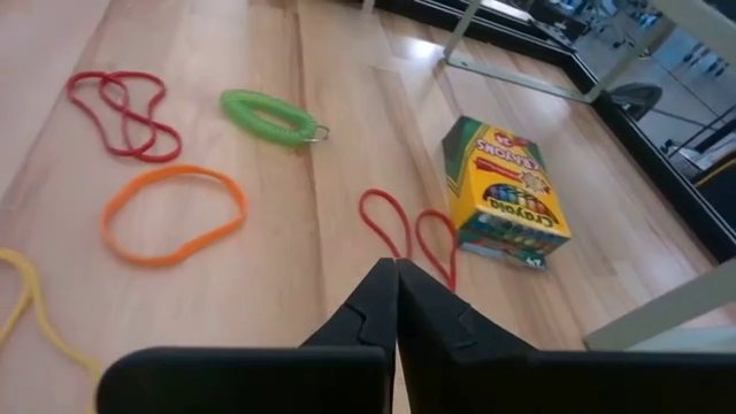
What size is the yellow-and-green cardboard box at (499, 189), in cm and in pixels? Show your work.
Actual size ≈ 11.4 cm
Edge pixels: (476, 120), (524, 265)
Size in the image = √((524 − 476)² + (265 − 120)²) = 153 px
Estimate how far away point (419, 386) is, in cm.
7.4
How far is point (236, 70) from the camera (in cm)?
26.6
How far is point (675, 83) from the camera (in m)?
3.781
